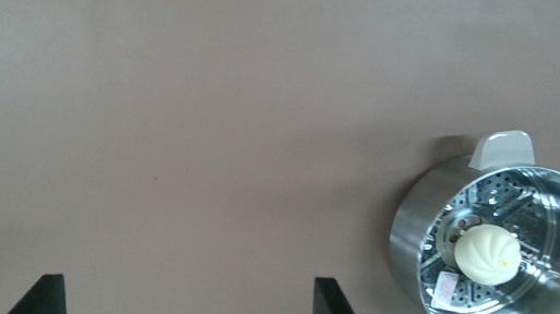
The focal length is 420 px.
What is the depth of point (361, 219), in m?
0.57
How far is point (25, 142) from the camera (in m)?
0.52
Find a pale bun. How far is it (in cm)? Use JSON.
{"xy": [488, 255], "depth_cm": 54.3}
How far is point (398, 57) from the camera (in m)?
0.54
